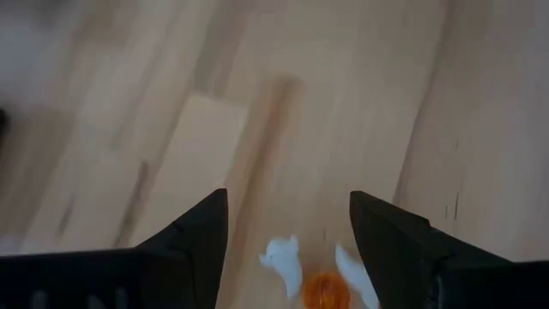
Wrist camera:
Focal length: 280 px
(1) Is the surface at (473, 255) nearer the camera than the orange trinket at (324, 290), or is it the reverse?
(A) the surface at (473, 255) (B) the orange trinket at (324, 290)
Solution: A
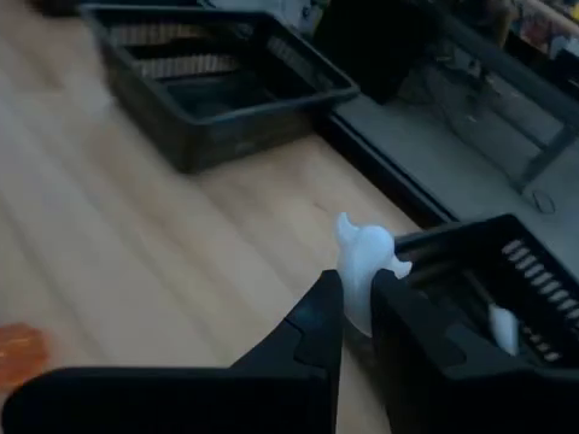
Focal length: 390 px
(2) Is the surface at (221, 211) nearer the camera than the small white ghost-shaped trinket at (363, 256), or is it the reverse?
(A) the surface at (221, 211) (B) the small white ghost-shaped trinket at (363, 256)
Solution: B
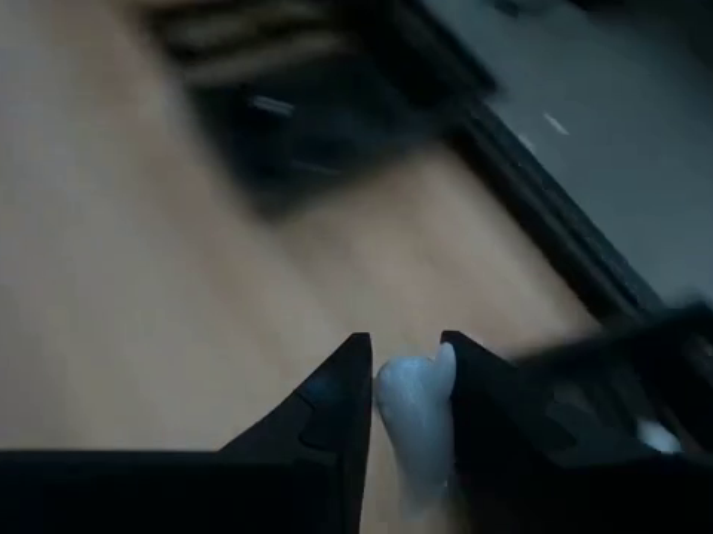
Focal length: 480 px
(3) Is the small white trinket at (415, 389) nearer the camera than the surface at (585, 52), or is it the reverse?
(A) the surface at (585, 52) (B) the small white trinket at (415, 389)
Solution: B
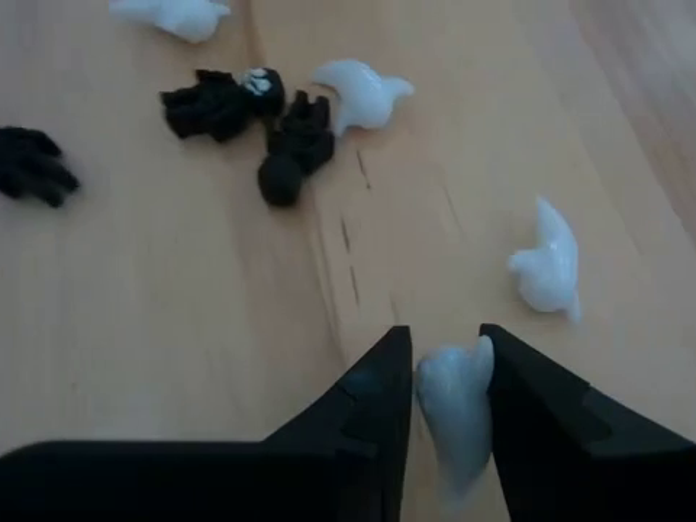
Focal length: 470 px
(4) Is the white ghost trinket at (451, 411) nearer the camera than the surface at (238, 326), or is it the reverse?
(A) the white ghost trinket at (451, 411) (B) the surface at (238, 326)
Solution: A
